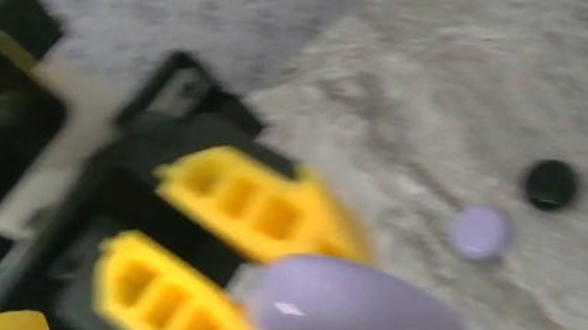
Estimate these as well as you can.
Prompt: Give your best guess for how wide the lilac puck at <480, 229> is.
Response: 5.2 cm.

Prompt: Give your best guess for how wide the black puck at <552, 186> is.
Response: 4.4 cm.

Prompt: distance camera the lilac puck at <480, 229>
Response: 49.4 cm.

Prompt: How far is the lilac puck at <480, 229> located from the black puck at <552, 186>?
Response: 7.2 cm.

